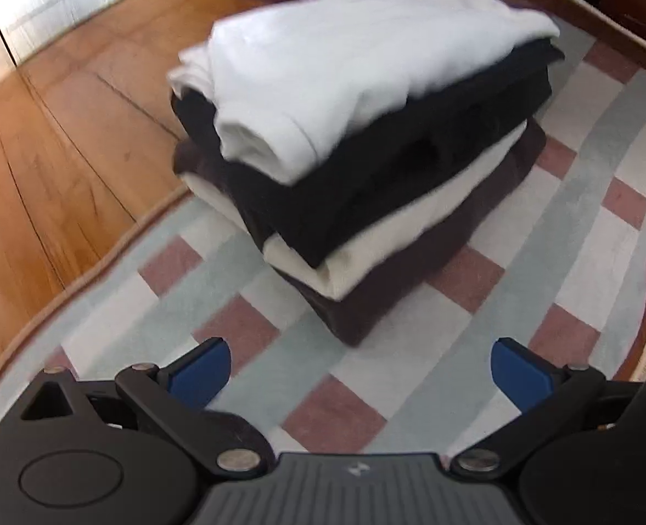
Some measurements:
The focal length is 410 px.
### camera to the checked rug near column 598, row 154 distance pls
Roughly 44.4 cm.

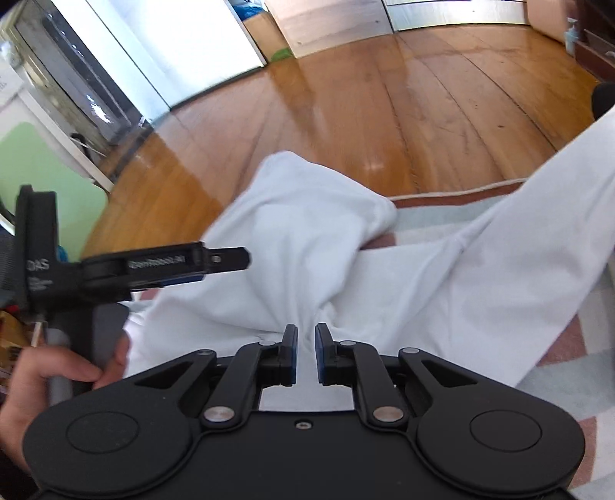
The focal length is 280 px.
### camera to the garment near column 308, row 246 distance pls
Roughly 35.5 cm.

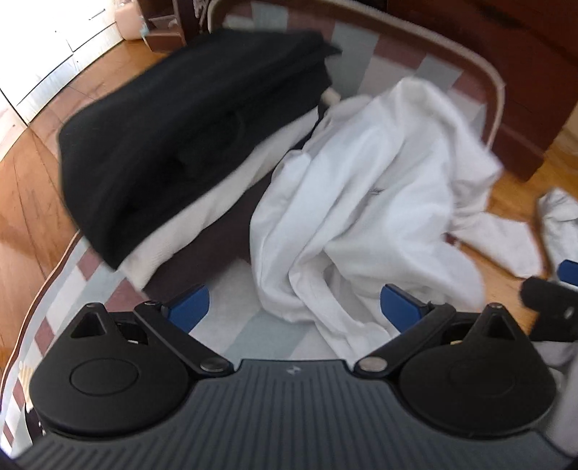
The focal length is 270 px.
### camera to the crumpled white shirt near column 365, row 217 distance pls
Roughly 25.0 cm.

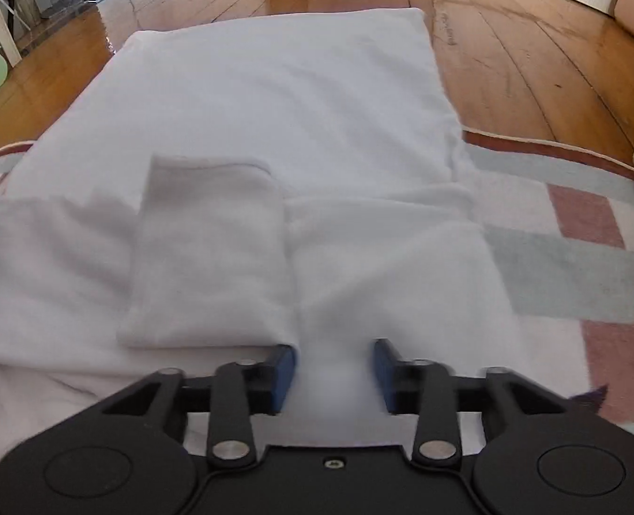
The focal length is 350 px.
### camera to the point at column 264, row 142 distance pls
Roughly 28.2 cm.

